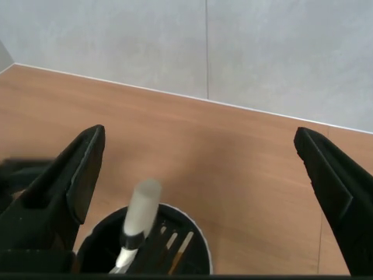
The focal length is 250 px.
Point [200, 96] lies at roughly 72.6 cm from the camera.
Between point [96, 52] and point [249, 49], the one more in the foreground is point [249, 49].
Seen from the camera, point [370, 62] lies at a depth of 49.1 cm.
Looking through the camera, point [204, 54] is about 62.2 cm away.
When point [256, 16] and point [176, 89] are compared by distance to the camera, the closer is point [256, 16].
